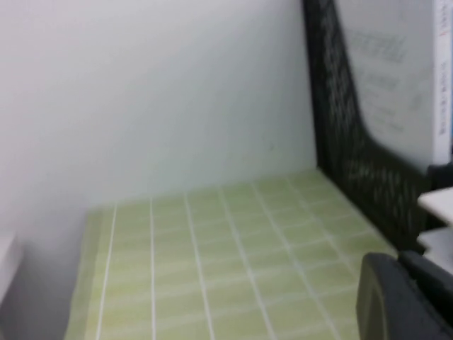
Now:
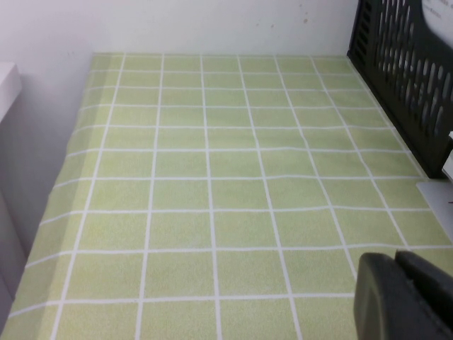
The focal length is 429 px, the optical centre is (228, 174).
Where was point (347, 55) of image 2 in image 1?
[317, 168]
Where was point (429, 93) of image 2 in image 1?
[393, 196]
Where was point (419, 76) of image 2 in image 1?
[381, 182]
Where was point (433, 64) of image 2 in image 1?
[390, 171]
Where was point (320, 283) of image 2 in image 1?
out of view
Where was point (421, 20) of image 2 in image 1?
[369, 134]
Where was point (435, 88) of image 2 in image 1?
[398, 192]
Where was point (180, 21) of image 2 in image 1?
[161, 168]
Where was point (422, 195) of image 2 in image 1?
hidden
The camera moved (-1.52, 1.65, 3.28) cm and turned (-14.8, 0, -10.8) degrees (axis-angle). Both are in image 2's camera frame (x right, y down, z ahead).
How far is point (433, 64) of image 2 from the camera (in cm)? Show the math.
In image 1: (390, 171)
Lens distortion: small
Corrected for the turn = (390, 171) rotated by (14.8, 0, 10.8) degrees = (403, 90)
Disparity in x = 403 - 433 = -30 px
Pixels from centre = 403 - 228 = 175 px
Depth = (focal length · move right - pixels from centre · move ahead) / disparity = (429 · (-1.52) - 175 · 3.28) / (-30) = (-652.08 - 574) / (-30) = -1226.08 / (-30) = 40.9 cm
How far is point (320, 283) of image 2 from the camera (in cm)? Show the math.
In image 1: out of view, so can't triangulate
Depth by eye ≈ 30.1 cm
